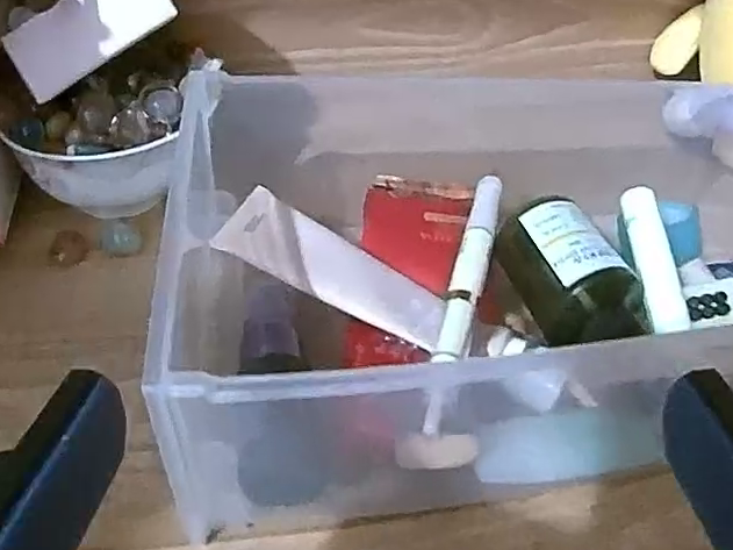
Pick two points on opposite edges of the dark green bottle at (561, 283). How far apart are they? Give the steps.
Physical size ~ 3.9 cm
Opposite edges: (526, 305), (615, 251)
Apparent size = sqrt((615 - 526)**2 + (305 - 251)**2) = 104 px
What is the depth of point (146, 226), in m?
0.316
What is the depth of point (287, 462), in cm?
17.5
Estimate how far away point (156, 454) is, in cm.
21.8
